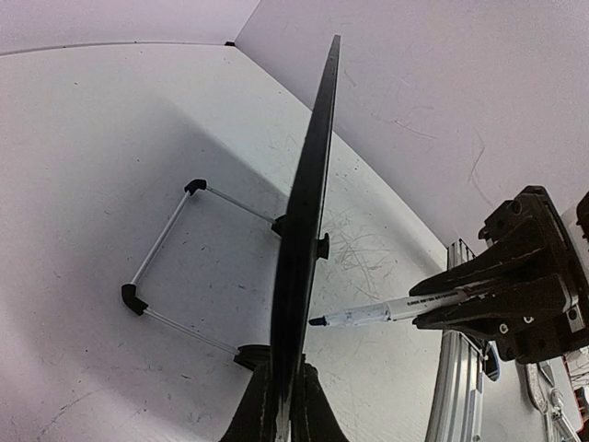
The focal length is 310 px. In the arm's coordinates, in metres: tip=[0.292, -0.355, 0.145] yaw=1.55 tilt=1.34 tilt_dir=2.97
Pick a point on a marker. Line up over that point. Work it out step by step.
Marker: pixel (393, 310)
Where the gripper would land: (172, 422)
Error right in the picture ≈ 0.050 m
Error up in the picture ≈ 0.034 m
Picture right, in the arm's axes = (cos(yaw), sin(yaw)) = (cos(1.55), sin(1.55)) = (0.021, 1.000)
Picture up, in the arm's axes = (-sin(yaw), cos(yaw)) = (-1.000, 0.021)
Move = error right × picture right + error up × picture up = 0.050 × (0.021, 1.000) + 0.034 × (-1.000, 0.021) = (-0.033, 0.051) m
Goal = tip + move = (0.292, -0.355) + (-0.033, 0.051) = (0.259, -0.304) m
Length of the move = √((-0.033)² + 0.051²) = 0.061 m
Lined up before moving (within 0.02 m)? 0.061 ≥ 0.02, so no
